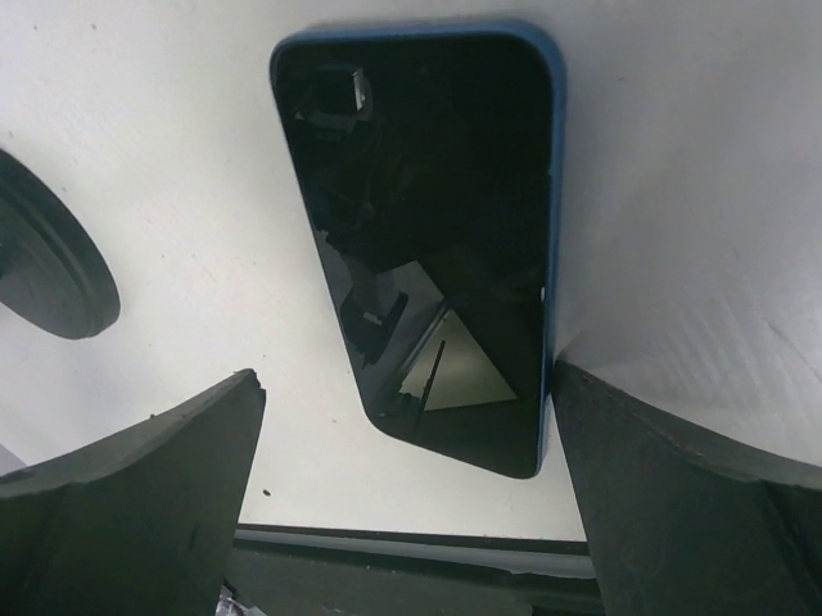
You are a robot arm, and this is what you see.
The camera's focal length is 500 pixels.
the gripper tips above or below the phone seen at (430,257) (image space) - below
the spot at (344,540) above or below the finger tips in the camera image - below
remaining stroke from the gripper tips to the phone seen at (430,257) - 1.6 cm
